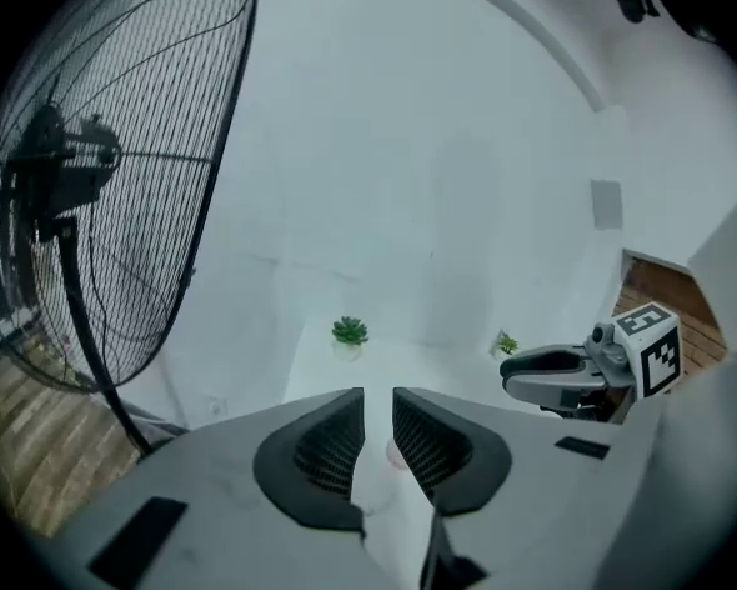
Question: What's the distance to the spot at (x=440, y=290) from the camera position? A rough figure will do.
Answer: 484 mm

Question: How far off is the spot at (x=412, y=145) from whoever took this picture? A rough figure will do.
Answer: 353 mm

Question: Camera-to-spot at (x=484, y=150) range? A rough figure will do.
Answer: 373 mm

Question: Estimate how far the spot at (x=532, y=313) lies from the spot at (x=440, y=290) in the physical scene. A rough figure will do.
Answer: 467 mm

